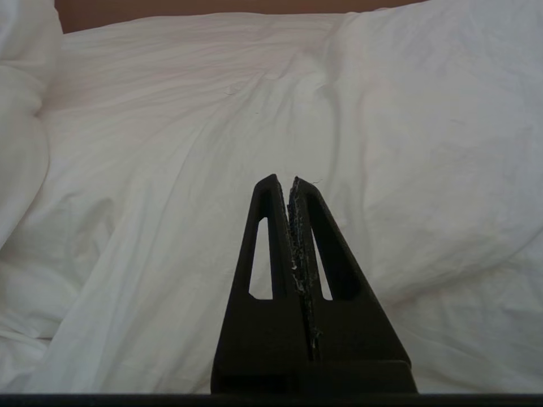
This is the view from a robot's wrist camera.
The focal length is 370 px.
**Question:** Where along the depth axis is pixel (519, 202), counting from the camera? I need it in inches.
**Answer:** About 13.0 in

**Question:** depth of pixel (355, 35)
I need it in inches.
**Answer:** About 17.8 in

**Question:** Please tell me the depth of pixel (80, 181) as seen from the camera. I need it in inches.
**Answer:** About 14.5 in

